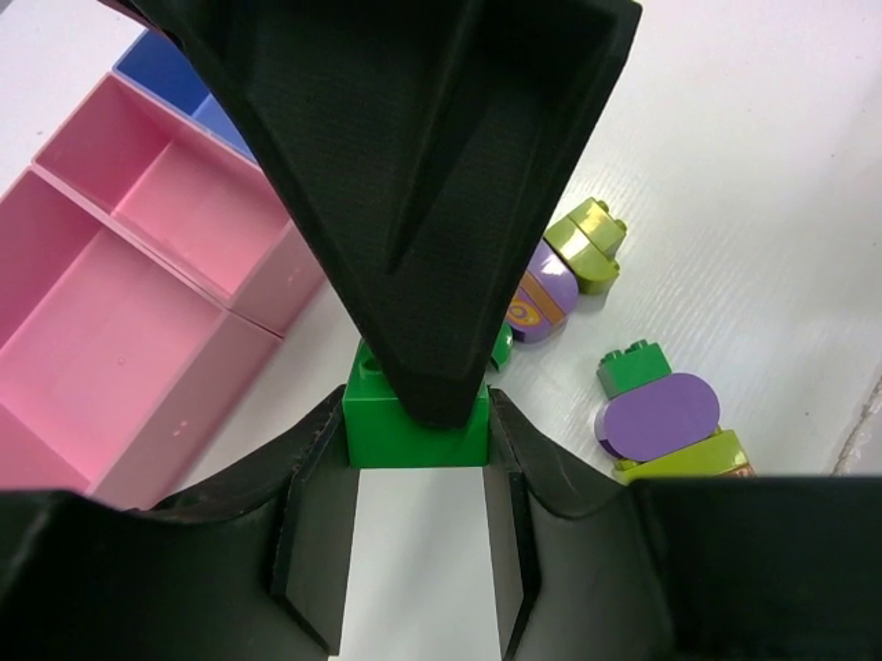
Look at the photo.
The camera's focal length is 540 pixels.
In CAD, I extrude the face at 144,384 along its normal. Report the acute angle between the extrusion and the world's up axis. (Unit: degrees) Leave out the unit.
1

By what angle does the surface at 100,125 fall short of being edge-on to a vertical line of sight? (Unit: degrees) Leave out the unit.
0

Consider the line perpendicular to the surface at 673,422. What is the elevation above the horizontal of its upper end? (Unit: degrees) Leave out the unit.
90

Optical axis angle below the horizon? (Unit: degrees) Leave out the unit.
76

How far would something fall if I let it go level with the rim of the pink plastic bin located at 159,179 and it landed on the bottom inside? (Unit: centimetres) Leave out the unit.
7.0

